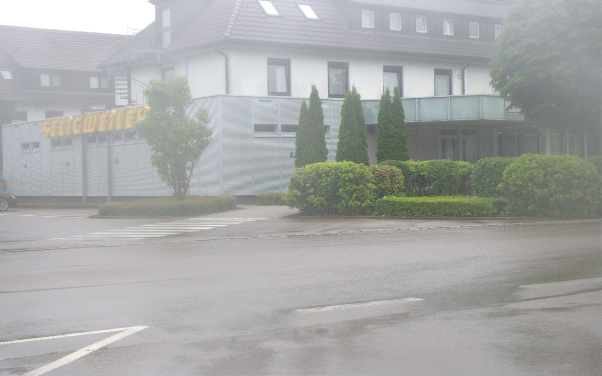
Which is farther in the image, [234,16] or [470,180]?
[234,16]

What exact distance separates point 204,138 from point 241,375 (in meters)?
25.3

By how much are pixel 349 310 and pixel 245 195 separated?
90.8ft

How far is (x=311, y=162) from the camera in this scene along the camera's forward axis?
36383 millimetres

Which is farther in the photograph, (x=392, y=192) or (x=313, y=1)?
(x=313, y=1)

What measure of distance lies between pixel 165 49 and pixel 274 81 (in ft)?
18.2

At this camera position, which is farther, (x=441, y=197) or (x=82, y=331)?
(x=441, y=197)

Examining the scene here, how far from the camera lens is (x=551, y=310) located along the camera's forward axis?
419 inches

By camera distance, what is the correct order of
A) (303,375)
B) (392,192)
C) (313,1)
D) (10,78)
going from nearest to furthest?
(303,375), (392,192), (313,1), (10,78)

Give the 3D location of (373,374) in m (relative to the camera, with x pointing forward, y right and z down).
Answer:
(7.71, 0.54, 1.36)

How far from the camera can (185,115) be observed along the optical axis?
33.0m

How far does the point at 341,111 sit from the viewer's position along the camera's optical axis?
134ft

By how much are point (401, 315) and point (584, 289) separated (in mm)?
2613

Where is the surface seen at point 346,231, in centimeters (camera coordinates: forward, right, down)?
(2452, 108, 106)

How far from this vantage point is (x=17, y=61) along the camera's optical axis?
73.5 m

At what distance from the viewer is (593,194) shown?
1071 inches

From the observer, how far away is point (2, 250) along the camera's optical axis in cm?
2079

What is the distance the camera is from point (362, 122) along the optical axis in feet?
124

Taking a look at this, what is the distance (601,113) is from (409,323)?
24.1 meters

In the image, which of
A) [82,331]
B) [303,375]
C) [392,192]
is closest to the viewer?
[303,375]

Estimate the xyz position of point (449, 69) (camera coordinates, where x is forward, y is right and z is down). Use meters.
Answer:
(50.98, 7.13, -5.41)

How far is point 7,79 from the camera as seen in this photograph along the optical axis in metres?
71.5

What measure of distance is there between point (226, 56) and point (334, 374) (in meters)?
37.7
